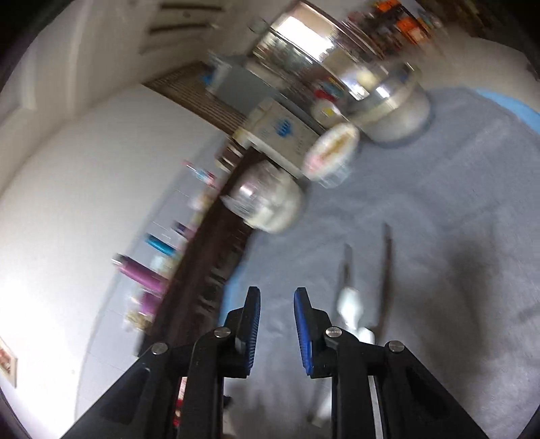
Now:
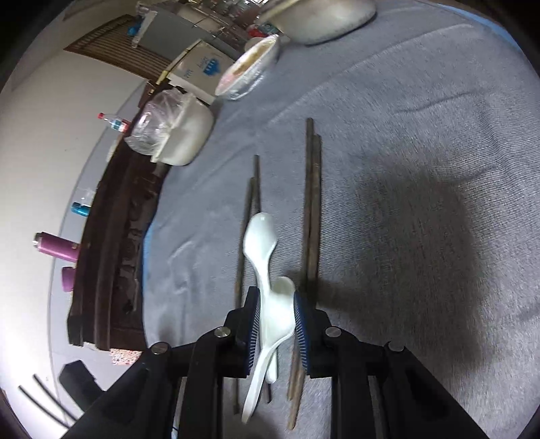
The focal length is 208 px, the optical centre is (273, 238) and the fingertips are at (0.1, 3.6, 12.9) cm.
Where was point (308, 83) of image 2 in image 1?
[386, 190]
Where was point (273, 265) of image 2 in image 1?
[358, 325]
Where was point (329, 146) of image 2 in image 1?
[398, 249]
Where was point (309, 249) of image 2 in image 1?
[382, 316]
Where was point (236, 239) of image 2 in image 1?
[330, 305]
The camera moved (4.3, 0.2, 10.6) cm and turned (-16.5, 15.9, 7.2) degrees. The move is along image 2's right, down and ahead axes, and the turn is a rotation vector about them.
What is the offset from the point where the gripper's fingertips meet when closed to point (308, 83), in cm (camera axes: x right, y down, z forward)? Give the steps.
Match in image 1: (386, 190)
Lens distortion: too large to triangulate
Estimated depth ~ 19.9 cm
Right of the camera ~ 4.3 cm
Down from the camera ~ -18.8 cm
From the fingertips = (right, down, depth) - fingertips = (4.3, -18.8, 19.9) - (0.1, 3.6, 12.9) = (4.2, -22.4, 7.0) cm
Would closing now pinch that exact spot? no
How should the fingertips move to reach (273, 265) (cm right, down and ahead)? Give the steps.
Match in image 1: (358, 325)
Lens distortion: too large to triangulate
Estimated depth ~ 16.4 cm
Right of the camera = (x - centre x) * depth / focal length = (273 - 273) * 16.4 / 208 = 0.0 cm
Down from the camera = (y - centre y) * depth / focal length = (265 - 238) * 16.4 / 208 = 2.1 cm
From the fingertips = (right, down, depth) - fingertips = (0.0, 2.1, 16.4) - (0.1, 3.6, 12.9) = (-0.1, -1.5, 3.5) cm
Would closing now pinch that exact spot? no
